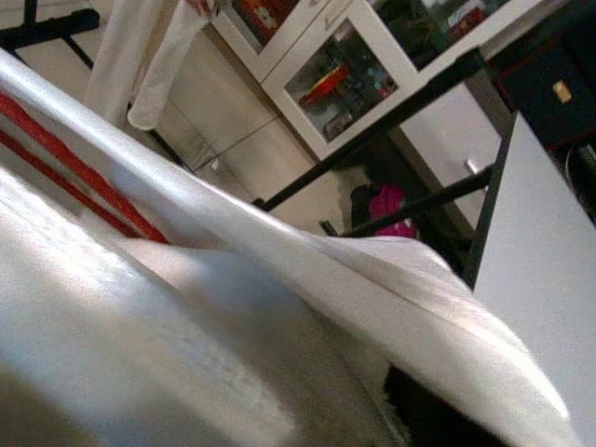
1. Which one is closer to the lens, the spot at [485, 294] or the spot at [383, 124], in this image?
The spot at [485, 294].
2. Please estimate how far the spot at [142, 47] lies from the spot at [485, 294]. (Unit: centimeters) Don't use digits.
Sixty centimetres.
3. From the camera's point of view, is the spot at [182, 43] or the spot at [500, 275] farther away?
The spot at [182, 43].
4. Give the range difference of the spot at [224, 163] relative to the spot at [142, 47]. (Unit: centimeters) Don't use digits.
Fifty centimetres.
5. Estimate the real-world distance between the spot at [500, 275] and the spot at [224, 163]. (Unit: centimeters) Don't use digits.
Eighty-seven centimetres.
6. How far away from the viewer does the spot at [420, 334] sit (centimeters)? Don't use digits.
Eight centimetres.
